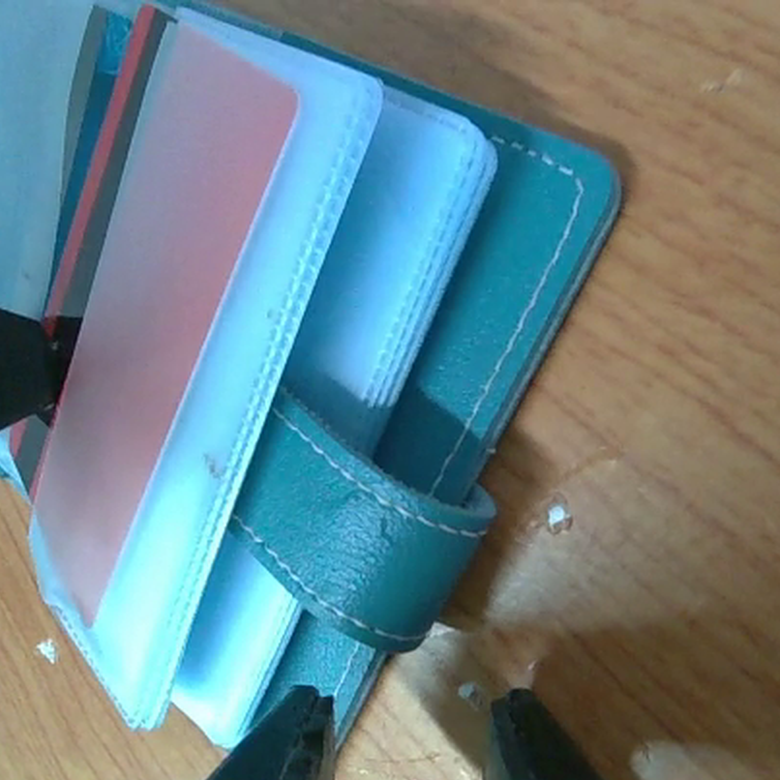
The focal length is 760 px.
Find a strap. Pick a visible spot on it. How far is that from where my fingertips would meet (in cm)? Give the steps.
Where the fingertips would meet: at (419, 719), depth: about 9.6 cm
Strap: at (366, 550), depth: about 9.0 cm
Ahead = object depth - fingertip depth = 9.0 - 9.6 = -0.6 cm
Right of the fingertips: about -0.6 cm
Down from the fingertips: about -2.2 cm
Straight-line distance = sqrt(ahead^2 + right^2 + down^2) = sqrt((-0.6)^2 + (-0.6)^2 + (-2.2)^2) = 2.4 cm
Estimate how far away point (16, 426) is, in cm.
14.5
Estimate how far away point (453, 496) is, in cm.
9.5
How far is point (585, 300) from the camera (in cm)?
9.0
